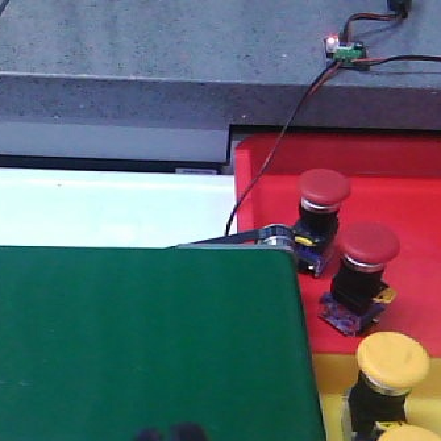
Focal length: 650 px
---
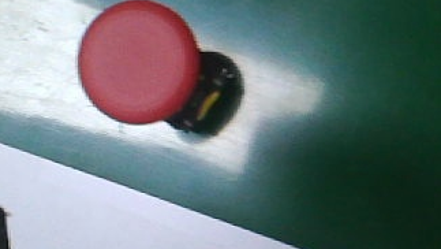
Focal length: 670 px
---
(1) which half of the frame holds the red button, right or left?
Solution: Left
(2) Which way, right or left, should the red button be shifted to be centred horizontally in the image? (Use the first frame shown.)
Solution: Left
